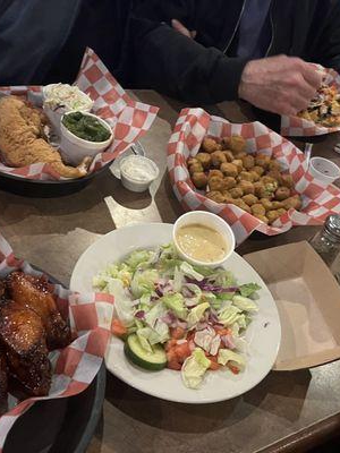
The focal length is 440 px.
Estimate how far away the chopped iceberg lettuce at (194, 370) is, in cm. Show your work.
Opposite edges: (203, 350), (185, 386)
True size: about 3.8 cm
Size in pixels = sqrt((203 - 185)^2 + (386 - 350)^2) = 40 px
Depth = focal length * true size / size in pixels = 440 * 3.8 / 40 = 41.8 cm
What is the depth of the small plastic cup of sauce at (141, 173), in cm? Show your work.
Opposite edges: (119, 173), (159, 173)
True size: about 5.8 cm
Size in pixels = 159 - 119 = 40 px
Depth = focal length * true size / size in pixels = 440 * 5.8 / 40 = 63.8 cm
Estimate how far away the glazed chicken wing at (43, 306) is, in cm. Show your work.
Opposite edges: (13, 271), (69, 343)
True size: about 8.3 cm
Size in pixels = sqrt((69 - 13)^2 + (343 - 271)^2) = 91 px
Depth = focal length * true size / size in pixels = 440 * 8.3 / 91 = 40.1 cm
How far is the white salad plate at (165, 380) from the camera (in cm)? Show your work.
Opposite edges: (70, 289), (269, 290)
True size: about 20.6 cm
Size in pixels = sqrt((269 - 70)^2 + (290 - 289)^2) = 199 px
Depth = focal length * true size / size in pixels = 440 * 20.6 / 199 = 45.5 cm
